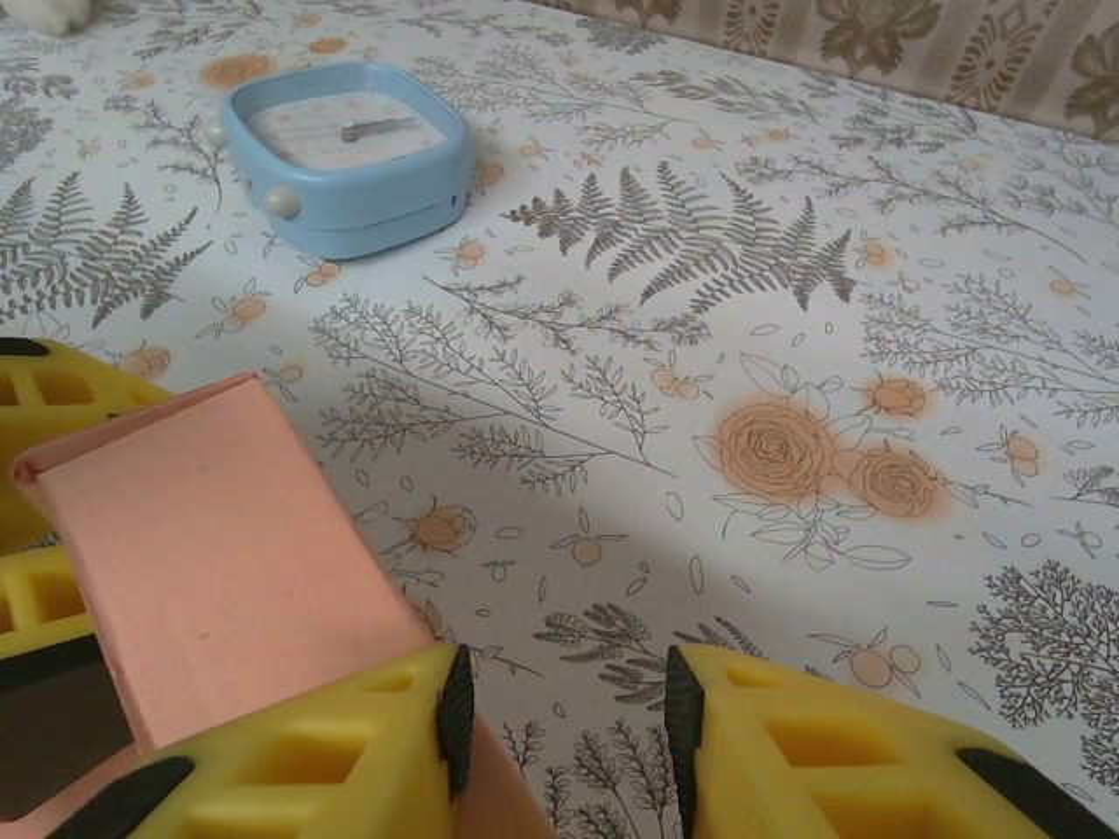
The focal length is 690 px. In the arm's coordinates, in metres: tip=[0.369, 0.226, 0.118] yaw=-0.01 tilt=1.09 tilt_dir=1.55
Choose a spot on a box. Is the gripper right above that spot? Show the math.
Box: pixel (193, 542)
Going straight down, the gripper lands at: (566, 800)
Gap right in the image ≈ -0.059 m
Gap up in the image ≈ 0.022 m
Image right, in the arm's axes = (cos(yaw), sin(yaw)) = (cos(-0.01), sin(-0.01)) = (1.000, -0.010)
Image up, in the arm's axes = (-sin(yaw), cos(yaw)) = (0.010, 1.000)
Move = gap right × image right + gap up × image up = -0.059 × (1.000, -0.010) + 0.022 × (0.010, 1.000) = (-0.059, 0.023) m
Goal = tip + move = (0.369, 0.226) + (-0.059, 0.023) = (0.310, 0.249) m
Length of the move = √((-0.059)² + 0.023²) = 0.063 m
Lined up (within 0.02 m)? 0.063 ≥ 0.02, so no
